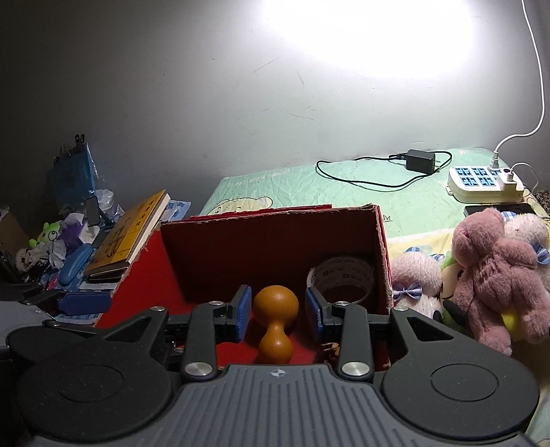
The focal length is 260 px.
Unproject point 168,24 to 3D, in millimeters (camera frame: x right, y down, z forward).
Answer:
(-264, -488, 487)

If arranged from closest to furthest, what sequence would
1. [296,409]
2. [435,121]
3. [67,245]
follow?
[296,409] → [435,121] → [67,245]

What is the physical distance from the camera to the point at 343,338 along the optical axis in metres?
0.072

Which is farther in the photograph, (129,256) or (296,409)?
(129,256)

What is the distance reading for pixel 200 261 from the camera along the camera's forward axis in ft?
1.266

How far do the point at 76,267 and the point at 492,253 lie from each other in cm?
83.9

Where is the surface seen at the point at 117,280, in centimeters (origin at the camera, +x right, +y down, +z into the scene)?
(-34.1, 12.1, 50.0)

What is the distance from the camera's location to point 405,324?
0.074 m

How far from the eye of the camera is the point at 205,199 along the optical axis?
31.32 inches

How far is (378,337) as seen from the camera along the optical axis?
3.41 inches

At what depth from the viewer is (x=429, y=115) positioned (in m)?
0.542

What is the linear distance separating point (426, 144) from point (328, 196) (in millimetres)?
314

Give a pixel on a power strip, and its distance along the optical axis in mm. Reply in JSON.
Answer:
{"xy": [484, 181], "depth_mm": 402}

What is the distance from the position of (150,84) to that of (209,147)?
248mm

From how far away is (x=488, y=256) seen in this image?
0.195 meters

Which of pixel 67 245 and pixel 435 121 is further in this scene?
pixel 67 245

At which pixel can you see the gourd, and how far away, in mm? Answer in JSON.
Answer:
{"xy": [275, 309], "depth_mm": 298}

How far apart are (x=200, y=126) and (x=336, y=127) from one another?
34.7 centimetres

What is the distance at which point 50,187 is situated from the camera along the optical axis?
2.831 feet
